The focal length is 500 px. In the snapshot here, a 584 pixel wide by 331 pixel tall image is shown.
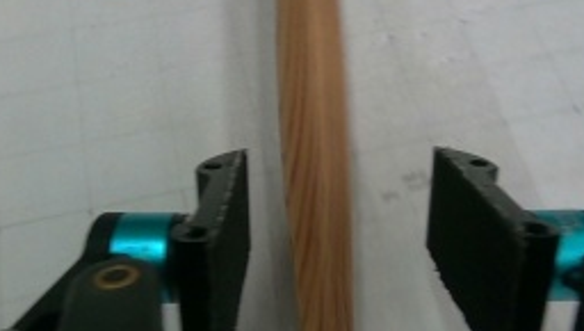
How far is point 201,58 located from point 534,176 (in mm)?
101

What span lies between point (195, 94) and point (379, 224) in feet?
0.208

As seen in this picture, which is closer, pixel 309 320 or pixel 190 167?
pixel 309 320

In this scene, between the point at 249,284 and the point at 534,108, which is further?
the point at 534,108

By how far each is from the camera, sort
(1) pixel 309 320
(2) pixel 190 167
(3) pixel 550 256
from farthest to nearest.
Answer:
(2) pixel 190 167 → (1) pixel 309 320 → (3) pixel 550 256

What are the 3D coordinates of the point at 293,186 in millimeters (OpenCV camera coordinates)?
(0, 5, 120)

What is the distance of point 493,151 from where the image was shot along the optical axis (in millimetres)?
141

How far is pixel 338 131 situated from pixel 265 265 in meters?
0.038

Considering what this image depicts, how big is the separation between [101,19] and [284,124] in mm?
71

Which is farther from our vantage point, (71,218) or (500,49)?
(500,49)

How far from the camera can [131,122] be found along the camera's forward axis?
138mm

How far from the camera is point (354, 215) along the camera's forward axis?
13.1 centimetres

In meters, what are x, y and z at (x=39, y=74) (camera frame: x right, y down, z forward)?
(-0.073, -0.026, 0.142)

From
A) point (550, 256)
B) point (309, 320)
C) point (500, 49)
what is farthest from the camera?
point (500, 49)

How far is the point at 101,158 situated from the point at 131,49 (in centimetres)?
3.6

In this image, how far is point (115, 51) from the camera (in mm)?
147

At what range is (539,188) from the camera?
137 mm

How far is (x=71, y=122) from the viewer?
13.7cm

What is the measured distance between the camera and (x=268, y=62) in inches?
5.85

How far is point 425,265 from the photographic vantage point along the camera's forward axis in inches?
5.00

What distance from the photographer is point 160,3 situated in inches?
6.10

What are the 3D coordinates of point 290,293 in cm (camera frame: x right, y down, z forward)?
(0.0, 3.2, 12.2)

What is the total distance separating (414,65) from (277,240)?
0.069 m
